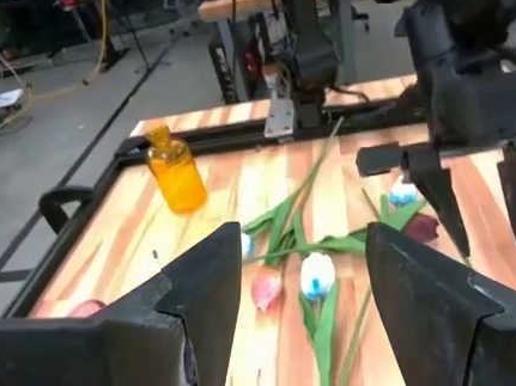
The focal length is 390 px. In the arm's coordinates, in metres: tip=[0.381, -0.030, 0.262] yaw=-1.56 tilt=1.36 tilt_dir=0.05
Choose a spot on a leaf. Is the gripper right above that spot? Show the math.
Leaf: at (325, 332)
Spot straight below the gripper: below the picture
Offset right in the picture ≈ -0.008 m
Offset up in the picture ≈ 0.143 m
Picture right, in the arm's axes = (cos(yaw), sin(yaw)) = (cos(-1.56), sin(-1.56)) = (0.011, -1.000)
Picture up, in the arm's axes = (-sin(yaw), cos(yaw)) = (1.000, 0.011)
Move = offset right * picture right + offset up * picture up = -0.008 * (0.011, -1.000) + 0.143 * (1.000, 0.011) = (0.143, 0.010) m
Target = tip + move = (0.381, -0.030) + (0.143, 0.010) = (0.524, -0.020) m
Length of the move = sqrt(0.143^2 + 0.010^2) = 0.143 m
Lined up (within 0.02 m)? 0.143 >= 0.02, so no
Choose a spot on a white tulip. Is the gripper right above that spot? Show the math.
White tulip: at (319, 273)
Spot straight below the gripper: below the picture
Offset right in the picture ≈ -0.006 m
Offset up in the picture ≈ 0.201 m
Picture right, in the arm's axes = (cos(yaw), sin(yaw)) = (cos(-1.56), sin(-1.56)) = (0.011, -1.000)
Picture up, in the arm's axes = (-sin(yaw), cos(yaw)) = (1.000, 0.011)
Move = offset right * picture right + offset up * picture up = -0.006 * (0.011, -1.000) + 0.201 * (1.000, 0.011) = (0.201, 0.008) m
Target = tip + move = (0.381, -0.030) + (0.201, 0.008) = (0.582, -0.022) m
Length of the move = sqrt(0.201^2 + 0.008^2) = 0.201 m
Lined up (within 0.02 m)? 0.201 >= 0.02, so no
